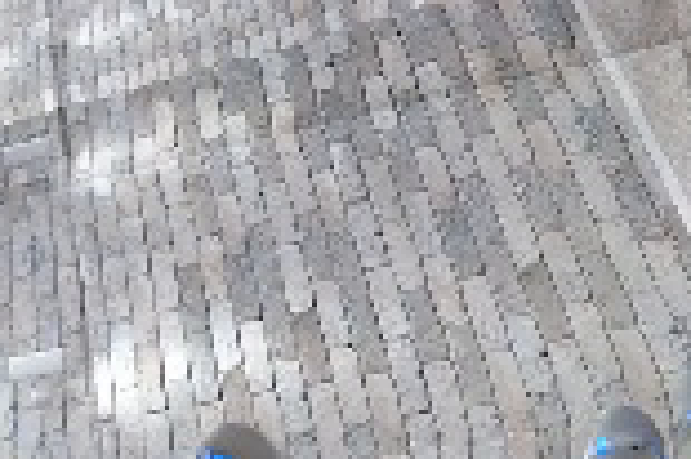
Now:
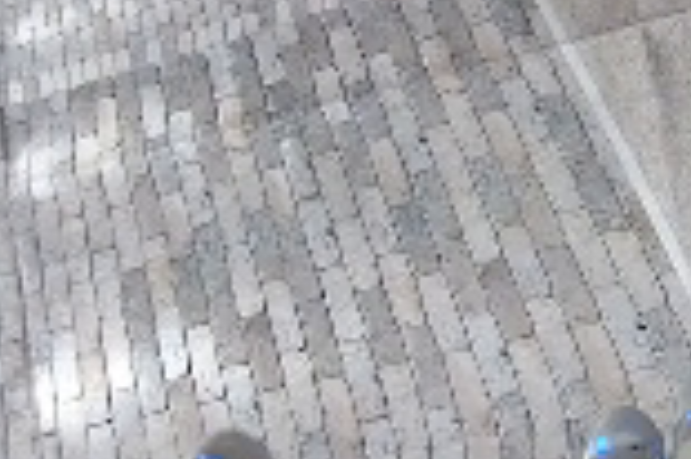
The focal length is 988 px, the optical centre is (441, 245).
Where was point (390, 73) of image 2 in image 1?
[437, 82]
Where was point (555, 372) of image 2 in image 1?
[591, 371]
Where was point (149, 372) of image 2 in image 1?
[202, 363]
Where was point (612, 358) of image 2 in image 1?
[648, 361]
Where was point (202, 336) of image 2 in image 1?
[255, 330]
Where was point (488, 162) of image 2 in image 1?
[529, 170]
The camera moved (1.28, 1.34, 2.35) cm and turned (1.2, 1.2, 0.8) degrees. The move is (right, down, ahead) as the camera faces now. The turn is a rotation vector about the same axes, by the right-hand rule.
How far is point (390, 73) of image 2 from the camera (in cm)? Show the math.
In image 1: (437, 82)
Lens distortion: small, but non-square pixels can throw off triangulation
Estimated depth ≈ 57.0 cm
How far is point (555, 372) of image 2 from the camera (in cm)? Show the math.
In image 1: (591, 371)
Lens distortion: small, but non-square pixels can throw off triangulation
Estimated depth ≈ 54.1 cm
